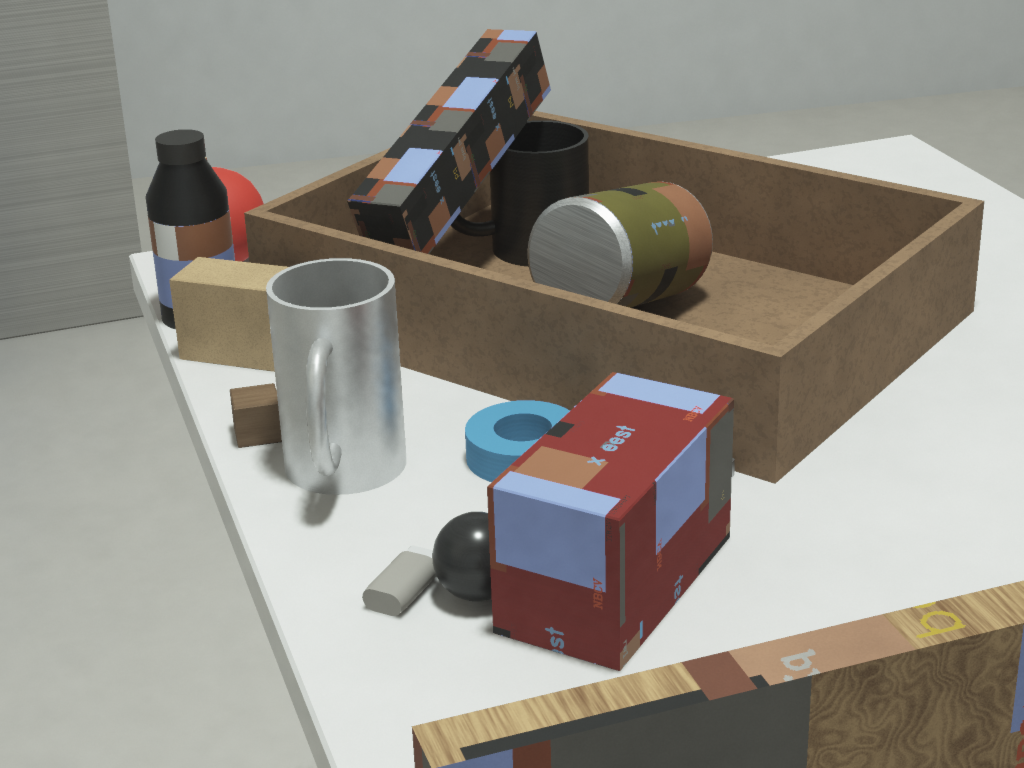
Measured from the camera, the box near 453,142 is one thousand ninety-nine millimetres away.
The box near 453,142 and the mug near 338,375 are two hundred fifty-two millimetres apart.
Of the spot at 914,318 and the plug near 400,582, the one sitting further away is the spot at 914,318.
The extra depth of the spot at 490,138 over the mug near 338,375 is two hundred thirty-eight millimetres.
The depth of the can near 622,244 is one thousand thirty millimetres.
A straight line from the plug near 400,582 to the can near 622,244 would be two hundred ninety millimetres long.
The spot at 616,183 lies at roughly one thousand two hundred thirty-three millimetres from the camera.
